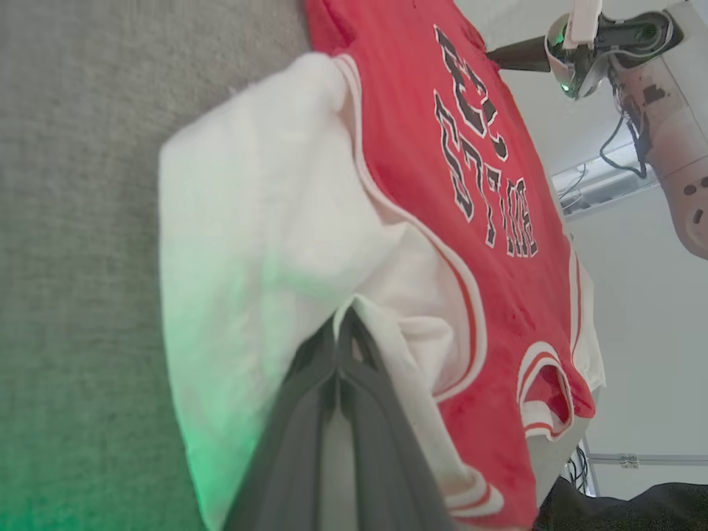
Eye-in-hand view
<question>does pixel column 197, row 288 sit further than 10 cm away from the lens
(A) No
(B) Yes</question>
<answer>A</answer>
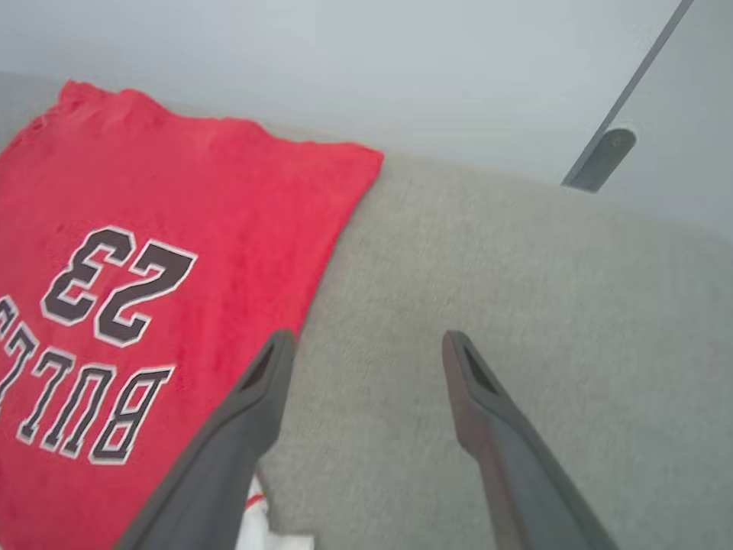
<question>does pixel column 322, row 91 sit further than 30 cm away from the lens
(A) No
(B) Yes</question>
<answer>B</answer>
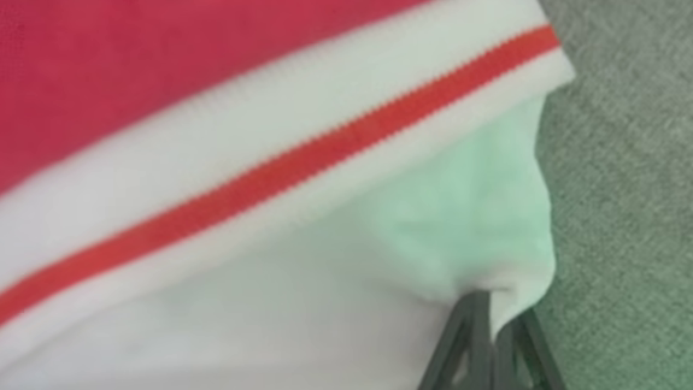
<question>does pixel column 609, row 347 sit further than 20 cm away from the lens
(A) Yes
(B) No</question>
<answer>B</answer>
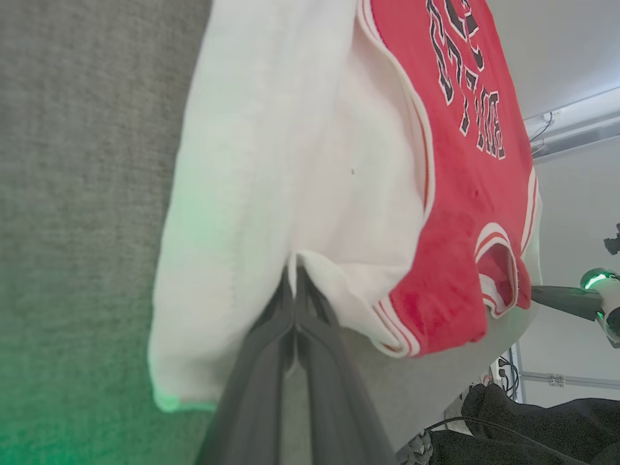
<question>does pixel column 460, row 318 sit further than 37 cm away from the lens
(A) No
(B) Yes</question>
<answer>A</answer>
